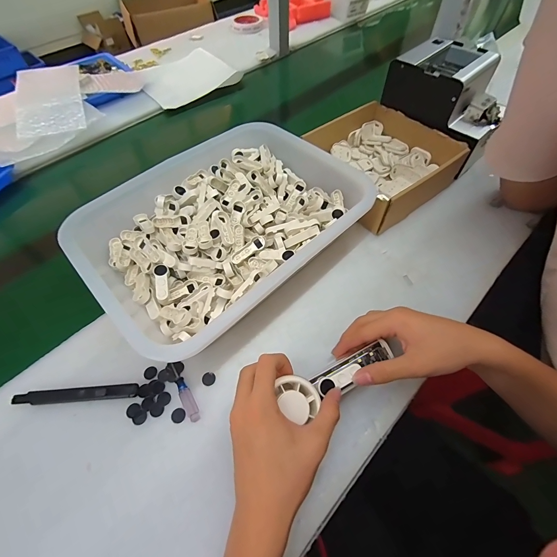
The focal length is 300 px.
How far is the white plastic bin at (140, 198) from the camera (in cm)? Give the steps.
Edge pixels: (129, 344), (361, 171)
Actual span across the line of sight ≈ 41.6 cm
Apparent span = √((361 − 129)² + (344 − 171)²) = 289 px
Distance = focal length × actual span ÷ apparent span = 300 × 41.6 ÷ 289 = 43.2 cm
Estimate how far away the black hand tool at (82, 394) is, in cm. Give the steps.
Edge pixels: (11, 400), (139, 390)
Actual span across the line of sight ≈ 14.3 cm
Apparent span = √((139 − 11)² + (400 − 390)²) = 128 px
Distance = focal length × actual span ÷ apparent span = 300 × 14.3 ÷ 128 = 33.5 cm
